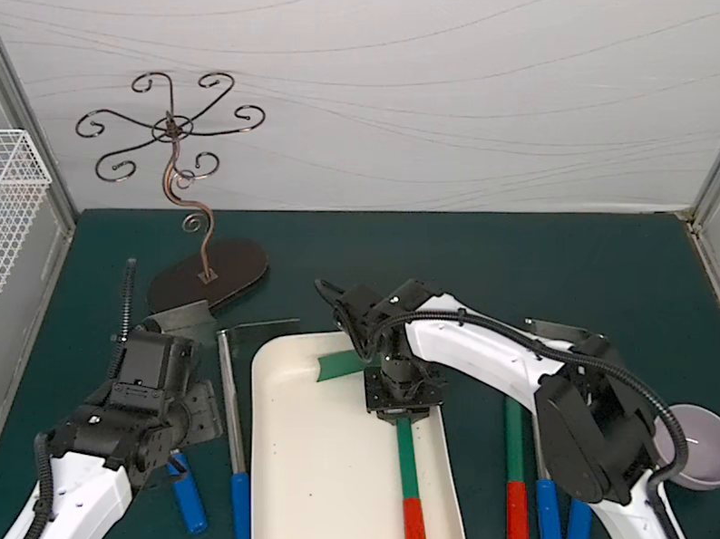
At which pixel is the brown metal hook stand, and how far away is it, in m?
(211, 275), 1.121 m
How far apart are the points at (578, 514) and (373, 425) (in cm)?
29.9
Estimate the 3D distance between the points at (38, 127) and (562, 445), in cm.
96.7
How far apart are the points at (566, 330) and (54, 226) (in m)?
0.940
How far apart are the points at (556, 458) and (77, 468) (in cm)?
40.7
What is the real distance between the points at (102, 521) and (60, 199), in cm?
83.0
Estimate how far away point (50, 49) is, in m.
0.994
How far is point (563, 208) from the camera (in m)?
1.247
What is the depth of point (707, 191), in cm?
122.0
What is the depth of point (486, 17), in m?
0.971
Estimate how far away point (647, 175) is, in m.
1.206
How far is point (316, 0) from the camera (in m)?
0.946
